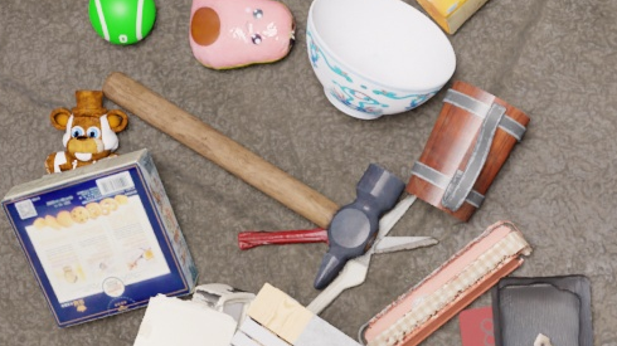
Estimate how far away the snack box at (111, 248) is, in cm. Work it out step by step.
Endpoints: (30, 265), (176, 216)
Actual span ≈ 14.8 cm
Apparent span = sqrt((176 - 30)^2 + (265 - 216)^2) = 154 px
Focal length ≈ 1160 px
Distance from the camera = focal length * actual span / apparent span = 1160 * 14.8 / 154 = 111.5 cm
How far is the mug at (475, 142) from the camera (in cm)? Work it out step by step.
Endpoints: (492, 94), (432, 206)
Actual span ≈ 11.6 cm
Apparent span = sqrt((492 - 432)^2 + (206 - 94)^2) = 127 px
Distance from the camera = focal length * actual span / apparent span = 1160 * 11.6 / 127 = 106.0 cm
